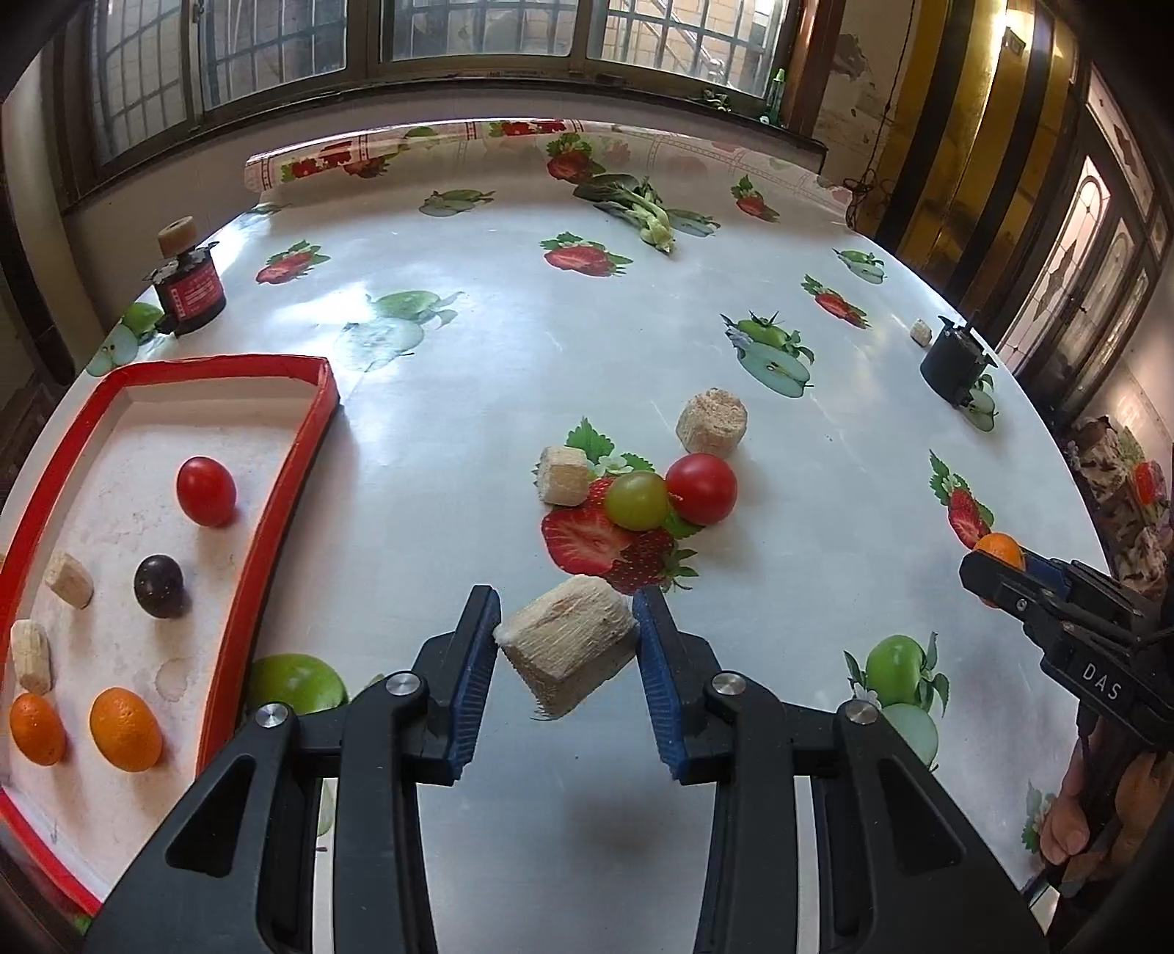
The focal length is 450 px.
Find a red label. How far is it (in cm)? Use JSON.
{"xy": [197, 289], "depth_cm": 24.6}
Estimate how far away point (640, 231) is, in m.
0.394
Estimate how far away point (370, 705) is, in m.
0.071
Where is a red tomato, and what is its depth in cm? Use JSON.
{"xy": [703, 485], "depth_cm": 18.6}
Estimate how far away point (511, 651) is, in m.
0.100
